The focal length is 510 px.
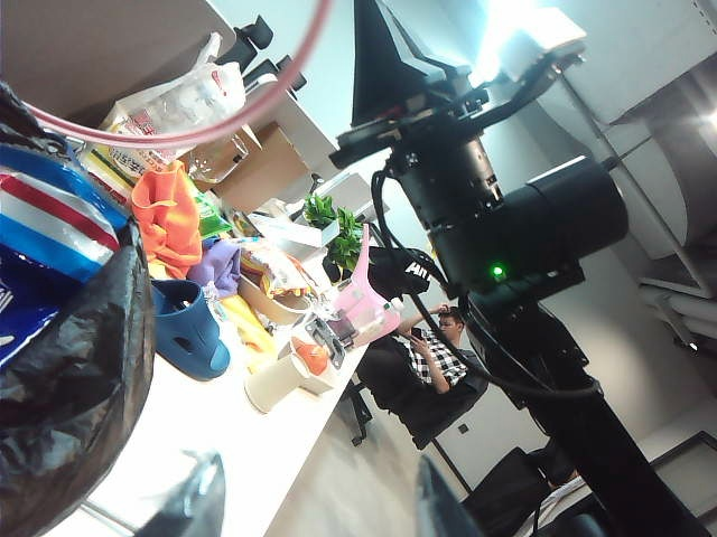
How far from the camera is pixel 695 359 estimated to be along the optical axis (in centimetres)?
501.0

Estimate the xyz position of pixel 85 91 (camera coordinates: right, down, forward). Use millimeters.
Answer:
(-435, -276, 787)

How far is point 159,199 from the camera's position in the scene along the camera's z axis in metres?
0.830

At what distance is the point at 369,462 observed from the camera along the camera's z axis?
339.8cm

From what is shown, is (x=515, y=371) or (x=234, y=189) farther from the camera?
(x=234, y=189)

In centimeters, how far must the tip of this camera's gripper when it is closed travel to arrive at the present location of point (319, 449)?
296.7

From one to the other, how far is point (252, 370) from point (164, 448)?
0.302 meters

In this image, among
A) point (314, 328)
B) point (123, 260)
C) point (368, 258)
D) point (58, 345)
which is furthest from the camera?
point (368, 258)

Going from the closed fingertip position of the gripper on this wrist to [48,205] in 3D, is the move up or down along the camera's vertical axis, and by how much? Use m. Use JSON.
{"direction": "up", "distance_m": 0.066}

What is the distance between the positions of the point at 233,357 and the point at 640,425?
17.276 ft

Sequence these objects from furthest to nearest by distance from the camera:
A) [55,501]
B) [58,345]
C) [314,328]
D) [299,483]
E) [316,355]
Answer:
[299,483] → [314,328] → [316,355] → [58,345] → [55,501]

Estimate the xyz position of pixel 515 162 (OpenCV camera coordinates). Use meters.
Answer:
(1.445, -1.051, 4.984)

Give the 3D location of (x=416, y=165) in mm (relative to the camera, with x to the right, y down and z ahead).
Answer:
(29, -64, 310)

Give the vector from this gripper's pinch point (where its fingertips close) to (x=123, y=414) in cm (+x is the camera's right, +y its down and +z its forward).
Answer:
(-7.5, 1.2, 8.2)

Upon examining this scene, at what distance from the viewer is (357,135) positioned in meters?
0.273

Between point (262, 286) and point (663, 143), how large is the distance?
3.566m

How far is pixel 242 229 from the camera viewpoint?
1.231 meters

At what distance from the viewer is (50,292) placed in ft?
0.722

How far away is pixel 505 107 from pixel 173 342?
605 millimetres

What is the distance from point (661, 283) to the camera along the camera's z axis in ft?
15.313

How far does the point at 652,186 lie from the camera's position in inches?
156.28

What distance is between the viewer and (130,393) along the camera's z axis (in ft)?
0.592

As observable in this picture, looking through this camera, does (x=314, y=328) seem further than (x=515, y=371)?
Yes

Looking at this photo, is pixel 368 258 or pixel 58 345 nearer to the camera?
pixel 58 345

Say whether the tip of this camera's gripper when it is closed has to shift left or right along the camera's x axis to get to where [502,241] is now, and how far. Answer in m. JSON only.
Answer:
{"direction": "right", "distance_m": 0.093}

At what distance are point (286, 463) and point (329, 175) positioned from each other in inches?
60.36

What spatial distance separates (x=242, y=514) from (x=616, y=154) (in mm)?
4130
